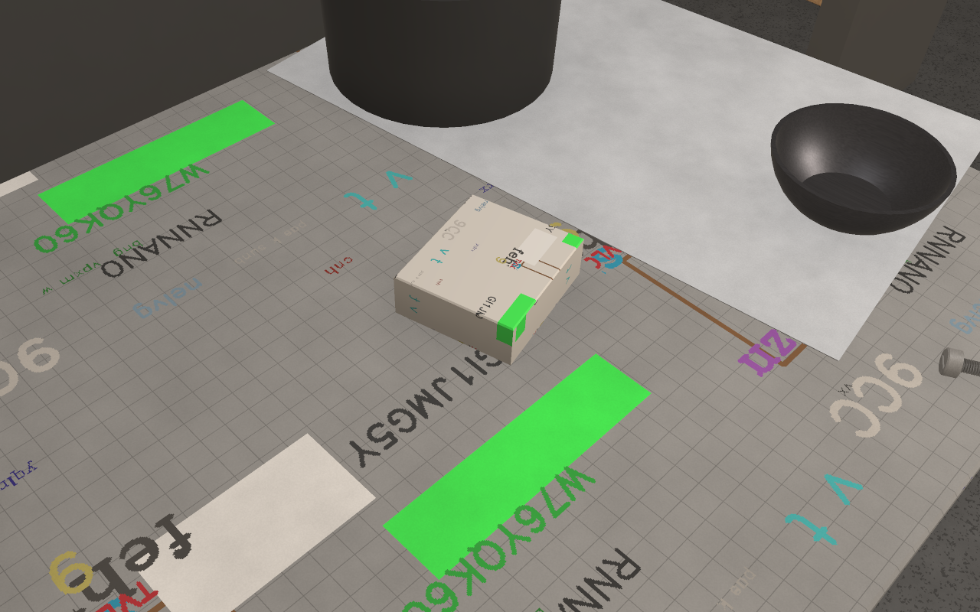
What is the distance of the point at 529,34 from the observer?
62.8cm

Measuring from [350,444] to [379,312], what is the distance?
8.9 cm

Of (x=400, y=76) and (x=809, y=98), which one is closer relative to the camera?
(x=400, y=76)

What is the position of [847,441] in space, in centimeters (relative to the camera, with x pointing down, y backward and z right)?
(6.8, -48.2, 18.0)

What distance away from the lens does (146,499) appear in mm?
445

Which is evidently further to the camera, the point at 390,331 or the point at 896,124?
the point at 896,124

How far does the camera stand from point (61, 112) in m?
0.903

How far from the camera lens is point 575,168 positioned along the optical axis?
2.058 feet

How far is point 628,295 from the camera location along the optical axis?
549 millimetres

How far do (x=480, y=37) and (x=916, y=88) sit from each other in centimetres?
195.8

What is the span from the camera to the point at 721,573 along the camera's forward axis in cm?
42.9

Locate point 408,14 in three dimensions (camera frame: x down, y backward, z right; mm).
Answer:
(-180, -592, -50)

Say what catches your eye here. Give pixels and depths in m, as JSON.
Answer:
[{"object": "bowl", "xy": [860, 167], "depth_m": 0.625}]

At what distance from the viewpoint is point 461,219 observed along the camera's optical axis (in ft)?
1.791

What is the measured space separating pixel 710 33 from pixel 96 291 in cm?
49.3

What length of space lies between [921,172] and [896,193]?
0.061 feet

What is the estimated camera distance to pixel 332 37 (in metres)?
0.649

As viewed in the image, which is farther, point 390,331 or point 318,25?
point 318,25
